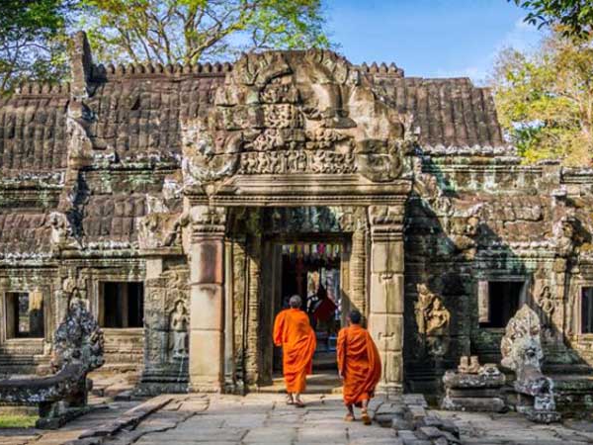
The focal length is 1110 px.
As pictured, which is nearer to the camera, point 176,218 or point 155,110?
point 176,218

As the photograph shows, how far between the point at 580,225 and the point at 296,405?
7.50 metres

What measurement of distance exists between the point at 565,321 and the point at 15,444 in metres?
9.60

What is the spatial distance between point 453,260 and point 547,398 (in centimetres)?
250

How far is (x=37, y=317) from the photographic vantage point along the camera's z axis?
20.7 meters

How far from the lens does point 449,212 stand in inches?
582

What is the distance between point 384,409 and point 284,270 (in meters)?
9.00

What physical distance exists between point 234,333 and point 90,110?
28.3ft

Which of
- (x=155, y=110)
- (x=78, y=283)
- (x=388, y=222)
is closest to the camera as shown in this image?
(x=388, y=222)

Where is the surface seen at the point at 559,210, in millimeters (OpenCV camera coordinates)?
(4301, -202, 18146)

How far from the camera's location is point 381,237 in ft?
43.0

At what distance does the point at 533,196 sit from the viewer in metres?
18.8

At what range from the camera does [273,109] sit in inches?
518

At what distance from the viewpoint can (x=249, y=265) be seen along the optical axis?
14.3 m

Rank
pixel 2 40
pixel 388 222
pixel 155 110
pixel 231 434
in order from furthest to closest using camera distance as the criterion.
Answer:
pixel 2 40
pixel 155 110
pixel 388 222
pixel 231 434

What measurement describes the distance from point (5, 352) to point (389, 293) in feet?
27.5

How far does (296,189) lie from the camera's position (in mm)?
12876

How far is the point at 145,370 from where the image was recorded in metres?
14.6

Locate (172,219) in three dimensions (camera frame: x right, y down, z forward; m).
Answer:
(-1.62, -0.05, 14.55)

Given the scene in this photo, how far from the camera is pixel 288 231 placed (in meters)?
14.5

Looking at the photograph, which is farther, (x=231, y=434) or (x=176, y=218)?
(x=176, y=218)

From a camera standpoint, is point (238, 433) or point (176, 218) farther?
point (176, 218)

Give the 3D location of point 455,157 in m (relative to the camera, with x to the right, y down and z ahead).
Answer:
(2.82, -1.15, 19.79)
